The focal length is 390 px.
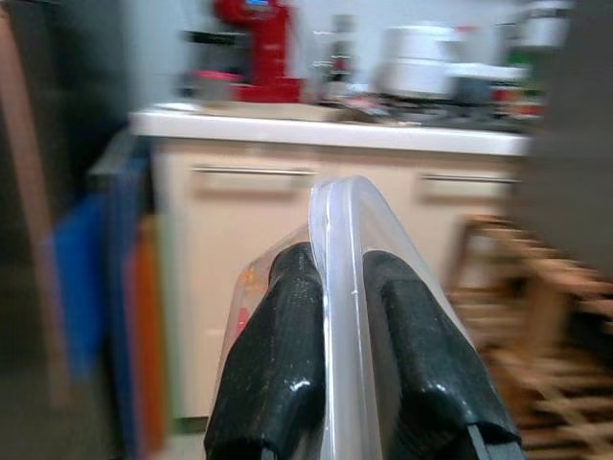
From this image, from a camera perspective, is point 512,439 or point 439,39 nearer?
point 512,439

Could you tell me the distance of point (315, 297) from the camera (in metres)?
0.077

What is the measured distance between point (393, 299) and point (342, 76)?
112.8 centimetres

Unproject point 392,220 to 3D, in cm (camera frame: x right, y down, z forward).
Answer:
(3.0, -0.4, 14.2)

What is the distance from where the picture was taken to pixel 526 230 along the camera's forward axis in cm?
76.6

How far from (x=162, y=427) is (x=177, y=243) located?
47.6 centimetres

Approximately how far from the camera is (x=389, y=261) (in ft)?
0.296

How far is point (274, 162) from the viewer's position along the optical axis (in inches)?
28.82

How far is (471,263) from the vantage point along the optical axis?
89.0 cm

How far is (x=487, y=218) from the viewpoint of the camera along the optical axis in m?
0.828

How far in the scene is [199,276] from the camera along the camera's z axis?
79.9 centimetres

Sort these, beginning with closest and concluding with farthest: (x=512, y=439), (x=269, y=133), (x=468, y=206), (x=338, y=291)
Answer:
(x=512, y=439) < (x=338, y=291) < (x=269, y=133) < (x=468, y=206)

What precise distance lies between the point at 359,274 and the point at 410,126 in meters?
0.763

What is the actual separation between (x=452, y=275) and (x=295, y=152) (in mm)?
454

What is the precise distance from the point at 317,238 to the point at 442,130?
752mm

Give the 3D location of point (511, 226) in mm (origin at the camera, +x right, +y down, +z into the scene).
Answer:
(418, -9, 799)

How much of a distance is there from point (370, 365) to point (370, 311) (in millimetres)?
10

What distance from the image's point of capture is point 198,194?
28.78 inches

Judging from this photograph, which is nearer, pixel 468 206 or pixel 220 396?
pixel 220 396

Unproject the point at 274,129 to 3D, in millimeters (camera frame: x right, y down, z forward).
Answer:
(-64, -182, 702)

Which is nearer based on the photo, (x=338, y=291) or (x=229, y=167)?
(x=338, y=291)

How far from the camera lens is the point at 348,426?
0.234 feet

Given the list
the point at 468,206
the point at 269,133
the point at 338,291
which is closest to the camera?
the point at 338,291
